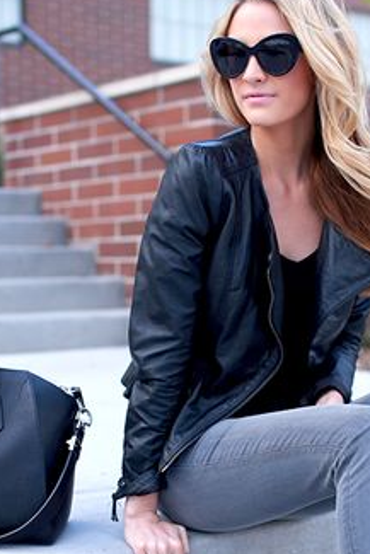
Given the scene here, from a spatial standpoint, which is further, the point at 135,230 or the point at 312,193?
the point at 135,230

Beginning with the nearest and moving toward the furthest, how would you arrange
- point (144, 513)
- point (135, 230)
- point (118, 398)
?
point (144, 513) → point (118, 398) → point (135, 230)

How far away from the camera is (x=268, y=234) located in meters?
2.24

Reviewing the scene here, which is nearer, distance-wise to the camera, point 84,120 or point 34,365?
point 34,365

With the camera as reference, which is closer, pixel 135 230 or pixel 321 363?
pixel 321 363

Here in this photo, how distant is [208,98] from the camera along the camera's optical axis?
2.39 meters

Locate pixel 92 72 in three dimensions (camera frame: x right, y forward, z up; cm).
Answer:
(-100, 1311, 222)

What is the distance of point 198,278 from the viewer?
2.18 m

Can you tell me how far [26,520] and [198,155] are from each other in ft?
2.45

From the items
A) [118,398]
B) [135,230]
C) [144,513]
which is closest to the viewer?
[144,513]

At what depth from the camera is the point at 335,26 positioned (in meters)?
2.25

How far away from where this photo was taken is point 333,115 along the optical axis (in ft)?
7.40

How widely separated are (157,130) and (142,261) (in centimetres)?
364

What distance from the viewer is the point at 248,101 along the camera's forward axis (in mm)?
2246

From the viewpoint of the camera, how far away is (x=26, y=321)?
525 cm

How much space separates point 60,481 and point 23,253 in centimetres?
381

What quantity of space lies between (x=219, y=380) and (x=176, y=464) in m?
0.18

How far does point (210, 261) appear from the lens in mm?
2208

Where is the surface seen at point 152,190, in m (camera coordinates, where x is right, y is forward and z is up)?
(-0.16, 5.80, 0.42)

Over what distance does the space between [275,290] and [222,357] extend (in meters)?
0.16

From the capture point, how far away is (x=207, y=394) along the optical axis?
2208mm

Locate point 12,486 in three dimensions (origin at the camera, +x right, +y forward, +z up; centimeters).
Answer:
(-31, 209, -37)

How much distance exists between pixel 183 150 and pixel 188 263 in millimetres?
242
